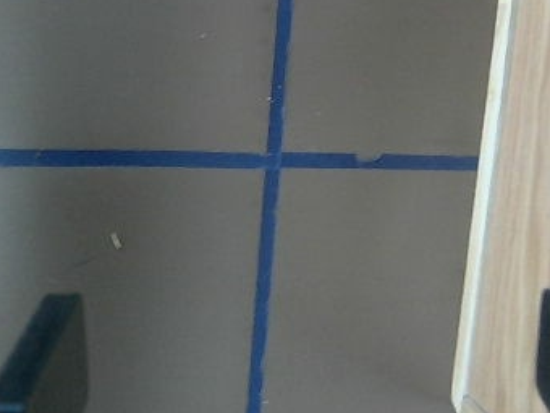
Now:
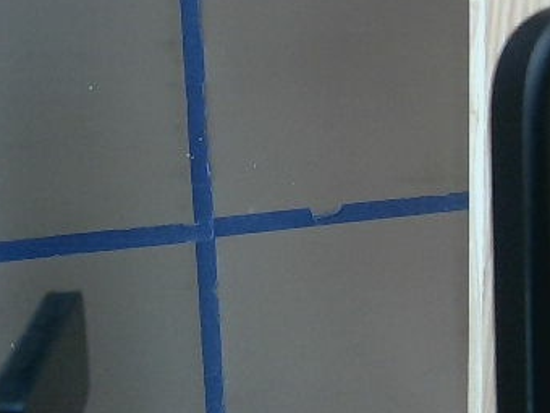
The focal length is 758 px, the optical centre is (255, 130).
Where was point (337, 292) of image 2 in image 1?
[368, 224]
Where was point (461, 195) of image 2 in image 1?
[473, 158]
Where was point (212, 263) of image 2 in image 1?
[275, 188]
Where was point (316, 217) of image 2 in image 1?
[360, 161]
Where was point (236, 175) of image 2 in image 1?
[303, 119]
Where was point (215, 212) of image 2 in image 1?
[283, 148]
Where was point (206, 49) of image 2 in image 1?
[293, 16]
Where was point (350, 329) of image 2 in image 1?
[375, 256]
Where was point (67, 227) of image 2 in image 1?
[167, 143]
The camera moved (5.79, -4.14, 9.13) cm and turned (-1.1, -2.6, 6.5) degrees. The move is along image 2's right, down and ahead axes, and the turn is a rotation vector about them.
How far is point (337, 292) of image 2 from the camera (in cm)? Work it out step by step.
In image 1: (368, 224)
Lens distortion: small
Corrected for the turn = (368, 224) rotated by (1.1, 2.6, -6.5) degrees = (412, 195)
Shift in y = 195 - 292 = -97 px
Pixels from centre = 195 - 130 = 65 px
Depth = (focal length * move down - pixels from centre * move ahead) / shift = (758 * (-4.14) - 65 * 9.13) / (-97) = (-3138.12 - 593.45) / (-97) = -3731.57 / (-97) = 38.5 cm
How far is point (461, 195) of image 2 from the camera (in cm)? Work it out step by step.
In image 1: (473, 158)
Lens distortion: small
Corrected for the turn = (473, 158) rotated by (1.1, 2.6, -6.5) degrees = (512, 117)
Shift in y = 117 - 195 = -78 px
Pixels from centre = 117 - 130 = -13 px
Depth = (focal length * move down - pixels from centre * move ahead) / shift = (758 * (-4.14) - (-13) * 9.13) / (-78) = (-3138.12 - (-118.69)) / (-78) = -3019.43 / (-78) = 38.7 cm
